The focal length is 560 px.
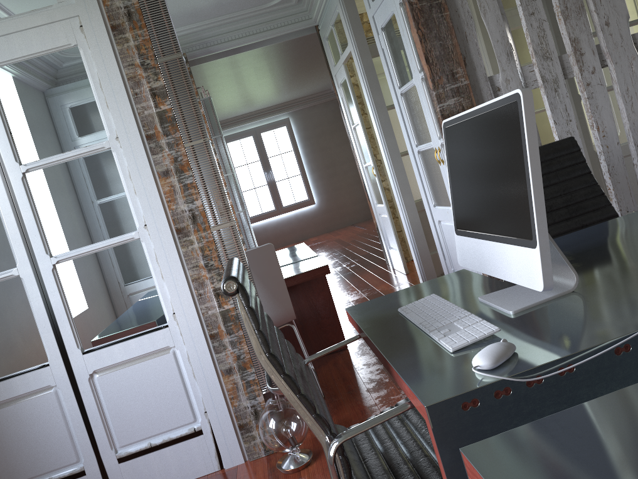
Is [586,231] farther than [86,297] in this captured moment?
No

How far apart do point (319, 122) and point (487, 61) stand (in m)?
7.42

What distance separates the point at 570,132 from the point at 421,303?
1600 millimetres

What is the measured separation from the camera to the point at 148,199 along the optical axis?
252 centimetres

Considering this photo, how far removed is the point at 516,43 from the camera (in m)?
7.49

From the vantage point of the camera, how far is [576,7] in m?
2.63

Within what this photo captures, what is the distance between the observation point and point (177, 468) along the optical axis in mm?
2639

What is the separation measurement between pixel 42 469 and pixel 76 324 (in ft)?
2.20

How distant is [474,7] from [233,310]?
3.82 m

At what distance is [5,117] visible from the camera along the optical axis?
8.05 ft

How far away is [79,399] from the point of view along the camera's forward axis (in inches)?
101

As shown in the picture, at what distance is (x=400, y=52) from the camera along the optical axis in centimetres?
368

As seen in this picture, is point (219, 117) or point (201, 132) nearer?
point (201, 132)

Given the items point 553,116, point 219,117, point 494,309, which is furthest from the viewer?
point 219,117

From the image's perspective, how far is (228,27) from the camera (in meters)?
5.71

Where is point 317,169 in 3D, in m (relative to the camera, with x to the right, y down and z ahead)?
(-0.03, -1.56, 12.28)

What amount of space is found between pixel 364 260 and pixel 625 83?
476 cm

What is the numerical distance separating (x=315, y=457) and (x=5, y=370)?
4.73 feet

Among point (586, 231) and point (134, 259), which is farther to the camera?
point (134, 259)

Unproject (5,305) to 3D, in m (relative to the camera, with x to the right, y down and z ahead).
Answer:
(-1.41, 0.29, 2.51)

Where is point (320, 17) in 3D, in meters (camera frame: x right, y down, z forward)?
(0.02, -2.32, 5.68)

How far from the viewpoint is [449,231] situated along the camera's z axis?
3876 mm

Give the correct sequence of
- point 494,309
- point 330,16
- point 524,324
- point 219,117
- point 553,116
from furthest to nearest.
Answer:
point 219,117 > point 330,16 > point 553,116 > point 494,309 > point 524,324
